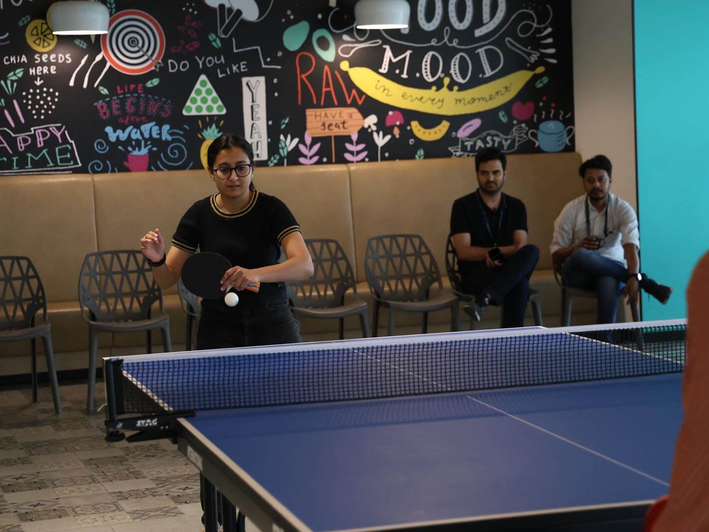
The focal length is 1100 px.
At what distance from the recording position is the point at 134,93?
7.63 meters

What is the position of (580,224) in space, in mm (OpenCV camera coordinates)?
(1428, -262, 6916)

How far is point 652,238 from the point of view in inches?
302

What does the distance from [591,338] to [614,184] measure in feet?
14.2

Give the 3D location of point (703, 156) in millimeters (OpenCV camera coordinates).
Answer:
(2457, -771, 7673)

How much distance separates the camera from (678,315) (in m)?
7.83

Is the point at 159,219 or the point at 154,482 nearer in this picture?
the point at 154,482

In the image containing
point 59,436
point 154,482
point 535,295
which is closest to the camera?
point 154,482

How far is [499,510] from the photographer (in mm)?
1964

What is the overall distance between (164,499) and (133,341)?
268cm

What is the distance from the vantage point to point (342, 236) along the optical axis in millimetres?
7798

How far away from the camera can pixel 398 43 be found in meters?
8.05

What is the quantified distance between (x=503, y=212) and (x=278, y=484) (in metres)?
4.81

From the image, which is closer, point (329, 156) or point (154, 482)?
point (154, 482)

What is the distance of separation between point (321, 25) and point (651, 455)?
6.05 metres

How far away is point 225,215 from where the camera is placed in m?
4.17

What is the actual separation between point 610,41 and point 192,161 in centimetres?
311

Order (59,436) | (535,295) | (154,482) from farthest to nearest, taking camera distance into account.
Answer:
(535,295), (59,436), (154,482)

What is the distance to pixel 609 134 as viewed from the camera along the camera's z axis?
793 cm

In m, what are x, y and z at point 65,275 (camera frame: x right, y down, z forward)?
(-1.93, 0.06, 7.40)

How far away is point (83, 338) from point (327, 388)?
4269mm

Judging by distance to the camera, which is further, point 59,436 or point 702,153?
point 702,153

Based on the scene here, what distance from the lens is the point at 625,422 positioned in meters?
2.60
